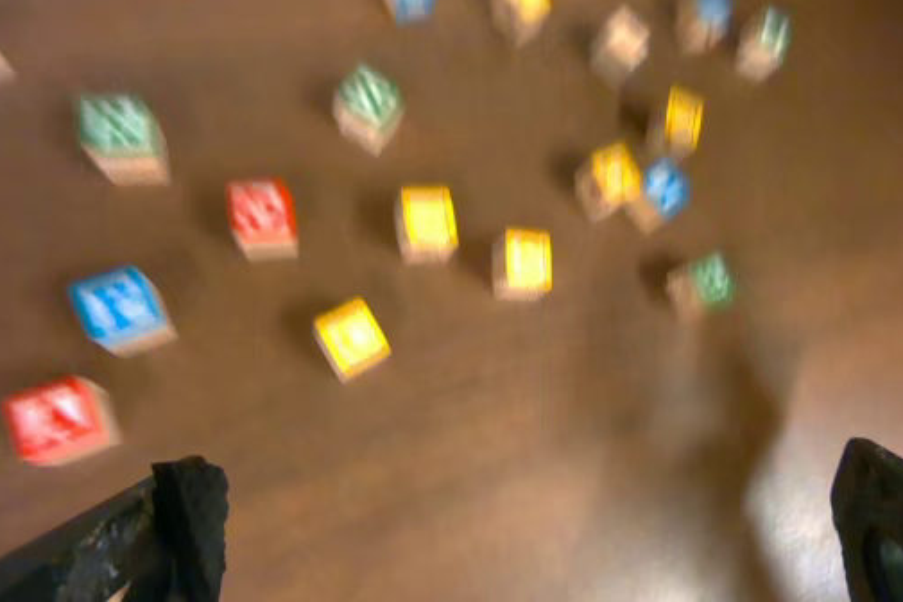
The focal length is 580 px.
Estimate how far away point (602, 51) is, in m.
0.468
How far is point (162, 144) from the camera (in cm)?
34.9
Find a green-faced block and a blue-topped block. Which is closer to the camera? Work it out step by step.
Green-faced block: pixel (369, 92), depth ~ 37.3 cm
Blue-topped block: pixel (119, 305), depth ~ 29.3 cm
Compare the depths: 29.3 < 37.3
Closer to the camera: blue-topped block
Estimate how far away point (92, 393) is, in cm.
28.6
